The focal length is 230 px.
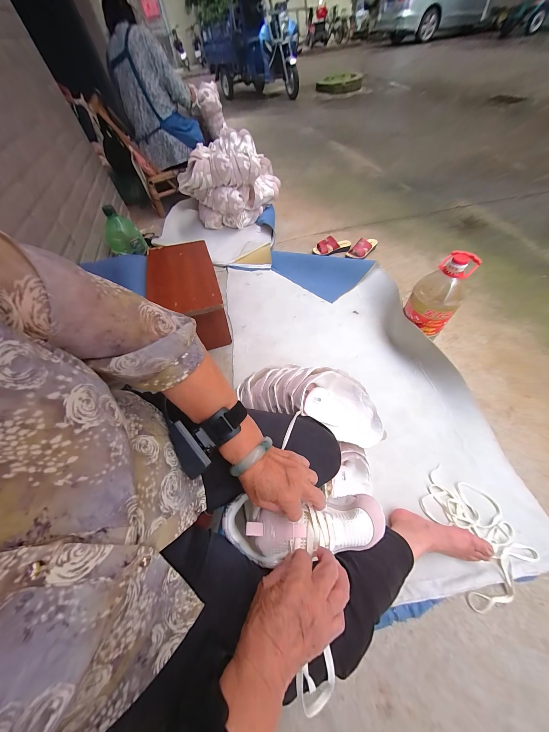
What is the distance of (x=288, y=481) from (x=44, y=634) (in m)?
0.217

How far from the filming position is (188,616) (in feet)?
0.829

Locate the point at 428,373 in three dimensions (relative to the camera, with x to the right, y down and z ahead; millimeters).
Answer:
(546, 26, 824)

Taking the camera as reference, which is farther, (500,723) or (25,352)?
(500,723)

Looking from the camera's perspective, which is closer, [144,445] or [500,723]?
[144,445]

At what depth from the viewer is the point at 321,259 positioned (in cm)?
120.1

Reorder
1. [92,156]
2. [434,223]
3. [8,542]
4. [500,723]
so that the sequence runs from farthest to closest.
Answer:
[434,223] → [92,156] → [500,723] → [8,542]

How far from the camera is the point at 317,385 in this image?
0.590 meters

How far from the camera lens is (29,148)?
30.93 inches

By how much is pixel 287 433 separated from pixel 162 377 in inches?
8.67

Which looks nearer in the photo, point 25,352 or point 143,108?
point 25,352

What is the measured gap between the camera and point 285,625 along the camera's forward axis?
0.221 meters

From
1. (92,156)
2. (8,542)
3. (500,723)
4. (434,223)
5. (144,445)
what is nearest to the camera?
(8,542)

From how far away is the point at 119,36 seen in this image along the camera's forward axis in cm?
107.3

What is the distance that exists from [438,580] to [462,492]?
0.223 m

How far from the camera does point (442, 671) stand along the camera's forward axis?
1.538 ft

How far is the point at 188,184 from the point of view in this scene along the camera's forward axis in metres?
1.288

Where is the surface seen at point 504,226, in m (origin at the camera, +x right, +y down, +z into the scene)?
(1.353, -0.818, 1.371)

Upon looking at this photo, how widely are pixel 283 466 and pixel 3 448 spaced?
250 mm

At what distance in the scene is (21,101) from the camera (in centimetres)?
73.7

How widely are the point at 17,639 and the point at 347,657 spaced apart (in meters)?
0.351

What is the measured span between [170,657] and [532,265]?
185.5cm

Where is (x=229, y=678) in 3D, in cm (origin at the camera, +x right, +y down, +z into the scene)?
(-3.8, 26.5, 19.7)
